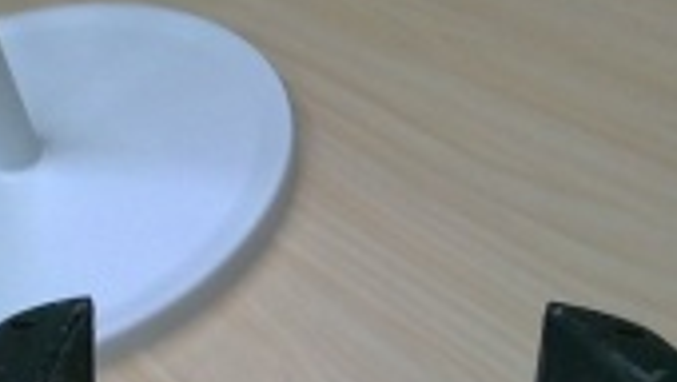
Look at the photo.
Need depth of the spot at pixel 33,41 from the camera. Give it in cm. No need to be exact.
38 cm
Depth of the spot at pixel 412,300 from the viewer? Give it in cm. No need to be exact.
28 cm
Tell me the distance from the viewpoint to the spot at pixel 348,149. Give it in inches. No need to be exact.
13 in
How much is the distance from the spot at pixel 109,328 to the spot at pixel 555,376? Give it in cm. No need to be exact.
19 cm
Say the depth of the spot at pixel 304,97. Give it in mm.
359 mm
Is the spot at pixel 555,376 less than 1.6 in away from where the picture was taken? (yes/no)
no
